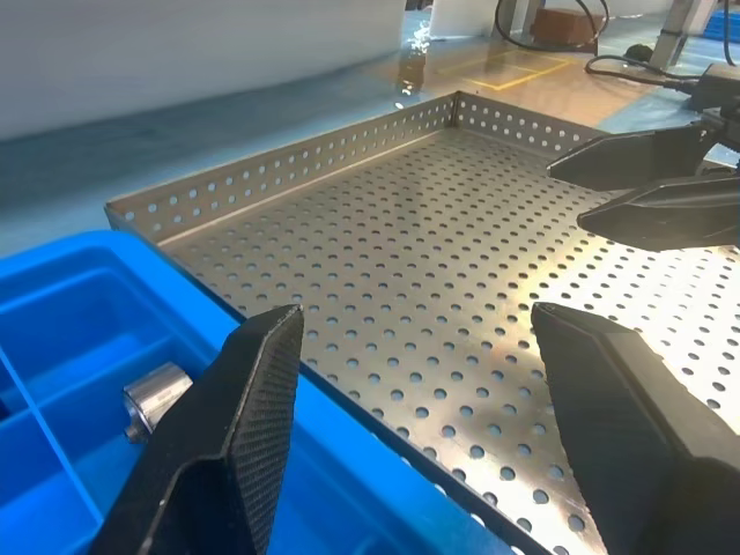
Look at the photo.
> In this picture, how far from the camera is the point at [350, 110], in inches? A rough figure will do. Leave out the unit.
22
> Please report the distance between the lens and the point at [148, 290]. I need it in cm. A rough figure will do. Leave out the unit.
19
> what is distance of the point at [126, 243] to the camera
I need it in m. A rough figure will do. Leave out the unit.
0.21
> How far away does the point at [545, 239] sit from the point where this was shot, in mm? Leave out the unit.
344
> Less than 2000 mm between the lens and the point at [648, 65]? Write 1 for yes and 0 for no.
1
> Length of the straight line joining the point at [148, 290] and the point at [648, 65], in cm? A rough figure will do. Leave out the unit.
94
